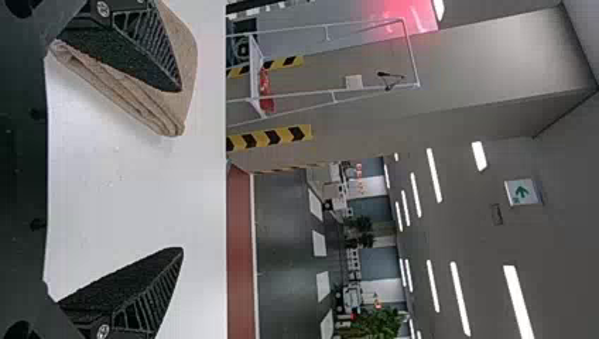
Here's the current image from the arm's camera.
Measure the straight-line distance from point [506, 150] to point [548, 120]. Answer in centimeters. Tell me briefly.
Close to 90 centimeters.
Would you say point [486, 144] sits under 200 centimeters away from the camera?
no
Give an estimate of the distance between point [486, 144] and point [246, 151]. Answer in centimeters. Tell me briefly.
Estimated: 296 centimeters.
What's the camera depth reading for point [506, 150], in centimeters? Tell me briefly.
325 centimeters or so.
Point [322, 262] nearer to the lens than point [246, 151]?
no
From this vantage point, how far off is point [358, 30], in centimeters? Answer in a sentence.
I'd estimate 247 centimeters.
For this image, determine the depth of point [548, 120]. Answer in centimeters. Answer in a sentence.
It's roughly 240 centimeters from the lens.
